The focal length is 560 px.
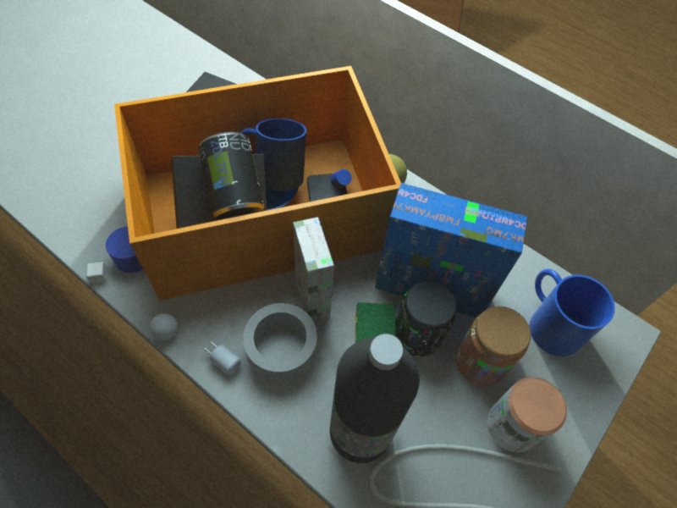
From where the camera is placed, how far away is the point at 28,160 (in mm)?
1007

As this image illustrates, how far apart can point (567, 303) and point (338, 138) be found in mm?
499

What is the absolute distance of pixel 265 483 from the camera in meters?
1.53

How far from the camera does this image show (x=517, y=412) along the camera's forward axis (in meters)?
0.70

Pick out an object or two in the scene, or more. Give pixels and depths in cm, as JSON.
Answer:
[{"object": "mug", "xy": [281, 152], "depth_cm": 88.1}, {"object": "charger", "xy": [224, 359], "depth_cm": 80.2}, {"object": "can", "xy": [526, 415], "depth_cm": 69.7}, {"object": "ball", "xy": [163, 327], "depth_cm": 81.3}]

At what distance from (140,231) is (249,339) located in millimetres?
217

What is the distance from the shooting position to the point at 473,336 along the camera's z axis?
2.482 feet

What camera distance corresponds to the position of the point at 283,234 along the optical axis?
32.05 inches

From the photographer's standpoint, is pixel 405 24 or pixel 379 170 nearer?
pixel 379 170

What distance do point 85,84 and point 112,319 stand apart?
34.21 inches

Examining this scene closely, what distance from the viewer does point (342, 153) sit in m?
1.04

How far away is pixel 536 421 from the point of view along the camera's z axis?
693 mm

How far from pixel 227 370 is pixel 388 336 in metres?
0.35

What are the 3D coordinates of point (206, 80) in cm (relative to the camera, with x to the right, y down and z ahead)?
(-24.4, -32.0, 102.7)

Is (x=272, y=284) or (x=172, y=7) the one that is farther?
(x=172, y=7)

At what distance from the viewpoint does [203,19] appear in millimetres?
1525

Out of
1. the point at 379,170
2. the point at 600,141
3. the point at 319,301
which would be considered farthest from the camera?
the point at 600,141

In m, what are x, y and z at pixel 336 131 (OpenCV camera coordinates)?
(-0.004, -0.227, 1.038)
